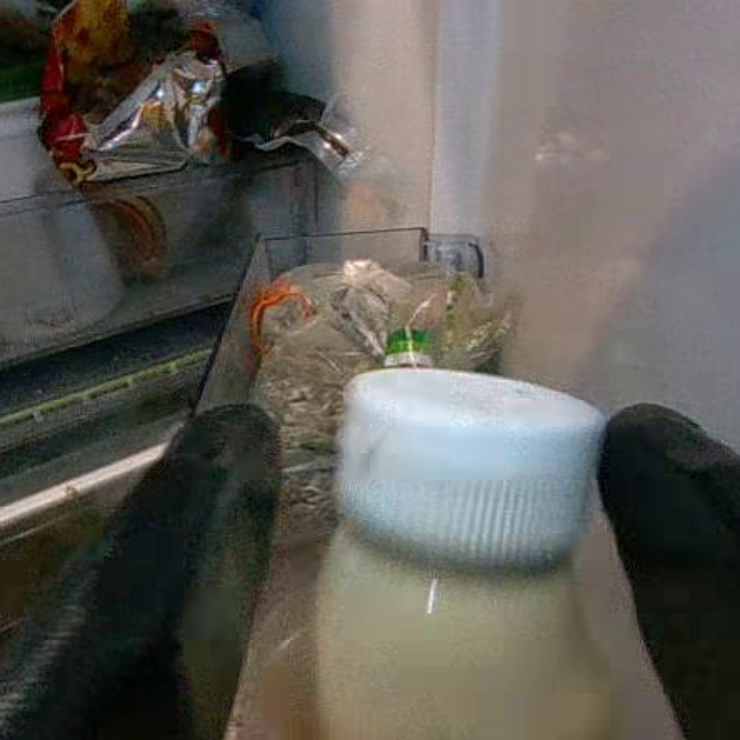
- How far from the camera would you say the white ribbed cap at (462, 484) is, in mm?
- 82 mm
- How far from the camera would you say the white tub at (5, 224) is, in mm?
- 405 mm
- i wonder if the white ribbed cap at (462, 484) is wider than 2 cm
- yes
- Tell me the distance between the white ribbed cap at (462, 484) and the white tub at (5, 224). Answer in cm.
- 42.2 cm
